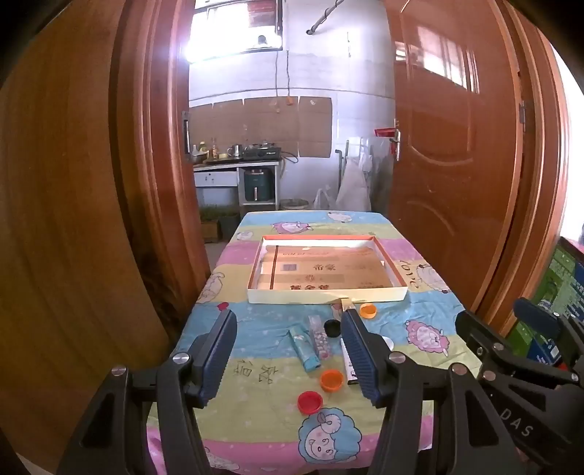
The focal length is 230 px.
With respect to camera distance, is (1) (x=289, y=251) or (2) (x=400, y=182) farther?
(2) (x=400, y=182)

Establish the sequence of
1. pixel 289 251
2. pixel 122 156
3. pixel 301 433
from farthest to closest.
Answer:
pixel 289 251 → pixel 122 156 → pixel 301 433

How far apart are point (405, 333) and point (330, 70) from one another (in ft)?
8.048

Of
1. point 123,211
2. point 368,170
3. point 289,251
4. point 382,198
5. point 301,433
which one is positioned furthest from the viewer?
point 382,198

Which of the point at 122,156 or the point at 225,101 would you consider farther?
the point at 225,101

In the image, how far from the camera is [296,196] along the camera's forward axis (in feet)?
7.531

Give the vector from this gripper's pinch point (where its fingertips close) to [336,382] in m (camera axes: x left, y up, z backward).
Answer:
(-0.060, -0.128, -0.121)

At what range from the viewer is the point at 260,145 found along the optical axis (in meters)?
1.738

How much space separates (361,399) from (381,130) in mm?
1971

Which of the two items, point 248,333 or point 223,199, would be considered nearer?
point 248,333

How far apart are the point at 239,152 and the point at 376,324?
2.160 metres

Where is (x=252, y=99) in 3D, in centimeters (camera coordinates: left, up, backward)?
(38.6, 159.3, -185.9)

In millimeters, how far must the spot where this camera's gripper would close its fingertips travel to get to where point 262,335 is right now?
224

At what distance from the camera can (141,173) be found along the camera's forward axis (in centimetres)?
25.5

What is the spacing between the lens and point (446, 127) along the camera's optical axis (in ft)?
1.981

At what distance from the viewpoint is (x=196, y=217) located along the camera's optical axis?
1.350ft

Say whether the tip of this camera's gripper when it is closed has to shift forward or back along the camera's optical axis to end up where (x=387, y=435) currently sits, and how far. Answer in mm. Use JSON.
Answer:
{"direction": "back", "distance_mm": 88}

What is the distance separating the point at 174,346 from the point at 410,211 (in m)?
1.126

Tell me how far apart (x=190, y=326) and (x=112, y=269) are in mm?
178

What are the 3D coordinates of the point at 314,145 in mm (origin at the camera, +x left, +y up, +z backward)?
(-250, 1123, -2089)

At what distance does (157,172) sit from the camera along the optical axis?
27.9cm

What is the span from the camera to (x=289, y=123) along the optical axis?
1.987 m

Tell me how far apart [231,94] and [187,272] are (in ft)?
7.436

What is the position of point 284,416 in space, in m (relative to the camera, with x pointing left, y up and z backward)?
(0.007, -0.191, -0.216)

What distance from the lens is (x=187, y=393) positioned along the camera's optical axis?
0.061m

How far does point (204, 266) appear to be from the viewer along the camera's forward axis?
0.453 metres

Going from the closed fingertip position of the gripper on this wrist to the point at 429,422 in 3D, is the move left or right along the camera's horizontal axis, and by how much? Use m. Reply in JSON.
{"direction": "right", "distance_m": 0.175}
